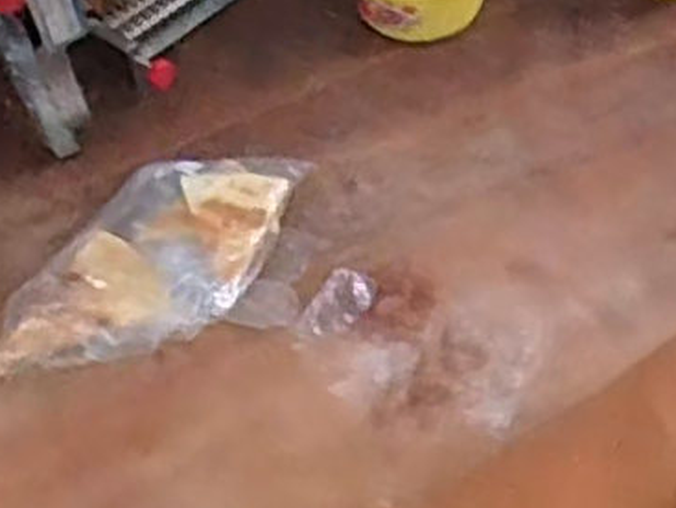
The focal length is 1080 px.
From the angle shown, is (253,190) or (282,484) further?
(253,190)

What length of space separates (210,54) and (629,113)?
0.40 meters

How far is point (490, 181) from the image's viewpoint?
0.95 meters

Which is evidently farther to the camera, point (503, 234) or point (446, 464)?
point (503, 234)

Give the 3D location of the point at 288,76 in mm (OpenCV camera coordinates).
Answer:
(-48, -172, 1050)

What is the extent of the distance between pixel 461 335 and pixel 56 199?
1.226 feet

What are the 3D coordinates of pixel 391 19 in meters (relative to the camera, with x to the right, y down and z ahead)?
(0.050, -0.223, 1.018)

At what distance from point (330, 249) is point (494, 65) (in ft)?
0.96

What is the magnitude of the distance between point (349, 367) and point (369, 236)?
0.12m

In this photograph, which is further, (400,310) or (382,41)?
(382,41)

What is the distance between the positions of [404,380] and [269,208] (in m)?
0.18

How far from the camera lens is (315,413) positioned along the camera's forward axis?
2.673 ft

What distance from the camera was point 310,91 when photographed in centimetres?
104.3

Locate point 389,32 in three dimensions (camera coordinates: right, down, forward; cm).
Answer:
(5.0, -21.6, 104.3)

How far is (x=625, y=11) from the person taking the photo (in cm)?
105.9

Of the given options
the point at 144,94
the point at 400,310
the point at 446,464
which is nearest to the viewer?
the point at 446,464

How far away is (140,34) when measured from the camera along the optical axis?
104.8 cm

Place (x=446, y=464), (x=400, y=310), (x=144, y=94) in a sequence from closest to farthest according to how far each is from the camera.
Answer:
(x=446, y=464) → (x=400, y=310) → (x=144, y=94)

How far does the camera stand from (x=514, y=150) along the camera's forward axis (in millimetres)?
974

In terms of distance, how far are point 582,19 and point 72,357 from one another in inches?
23.01

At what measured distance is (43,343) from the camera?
838 millimetres

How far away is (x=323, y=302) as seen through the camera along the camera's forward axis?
33.56 inches

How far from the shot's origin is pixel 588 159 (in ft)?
3.12
